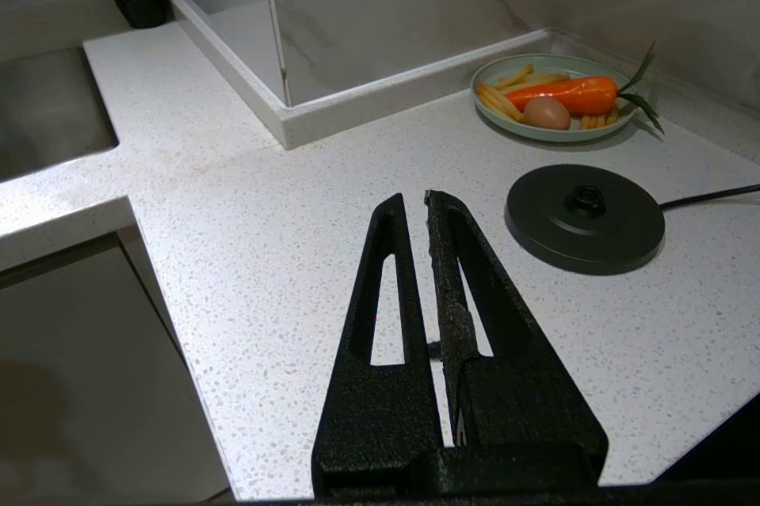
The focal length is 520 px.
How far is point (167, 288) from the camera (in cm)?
43.6
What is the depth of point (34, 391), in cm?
61.2
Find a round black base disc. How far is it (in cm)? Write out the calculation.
Location: (584, 218)
Edge pixels: (506, 203), (663, 235)
Size in the image = √((663 - 506)² + (235 - 203)²) = 160 px
Physical size ≈ 13.4 cm
Distance = focal length × physical size / size in the image = 520 × 13.4 / 160 = 43.5 cm
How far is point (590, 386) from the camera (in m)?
0.35
